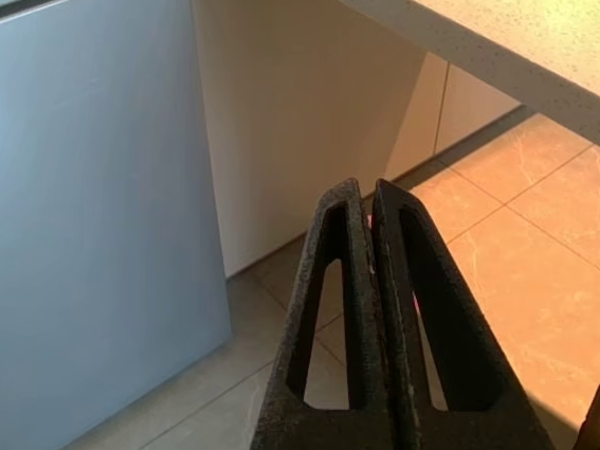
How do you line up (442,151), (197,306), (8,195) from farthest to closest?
(442,151)
(197,306)
(8,195)

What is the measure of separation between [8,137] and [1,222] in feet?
0.387

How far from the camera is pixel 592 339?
4.321 feet

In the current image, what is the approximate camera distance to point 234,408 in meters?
1.240

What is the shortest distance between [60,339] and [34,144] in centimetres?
33.9

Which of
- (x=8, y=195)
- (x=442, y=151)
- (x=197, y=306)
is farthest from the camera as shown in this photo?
(x=442, y=151)

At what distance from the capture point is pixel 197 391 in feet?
4.157

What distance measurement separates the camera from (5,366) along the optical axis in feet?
3.206

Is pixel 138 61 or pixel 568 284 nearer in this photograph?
pixel 138 61

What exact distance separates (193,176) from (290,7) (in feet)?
0.985

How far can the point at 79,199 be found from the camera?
2.955 feet

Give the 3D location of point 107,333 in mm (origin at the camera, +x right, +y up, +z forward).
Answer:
(-303, -170, 1077)

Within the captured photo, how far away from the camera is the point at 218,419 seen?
4.015 feet

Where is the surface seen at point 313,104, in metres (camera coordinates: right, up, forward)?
(0.024, 0.213, 1.210)

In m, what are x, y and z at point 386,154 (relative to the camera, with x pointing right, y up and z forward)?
(0.184, 0.151, 1.456)

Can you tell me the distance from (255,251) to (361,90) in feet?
1.215

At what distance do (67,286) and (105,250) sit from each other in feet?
0.237

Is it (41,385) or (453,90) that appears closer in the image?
(41,385)

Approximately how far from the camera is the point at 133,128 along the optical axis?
89.4cm

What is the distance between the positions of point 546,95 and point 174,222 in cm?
64.8

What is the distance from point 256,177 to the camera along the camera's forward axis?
121.9 cm

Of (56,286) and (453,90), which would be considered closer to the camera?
(56,286)

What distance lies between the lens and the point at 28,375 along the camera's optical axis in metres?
1.017
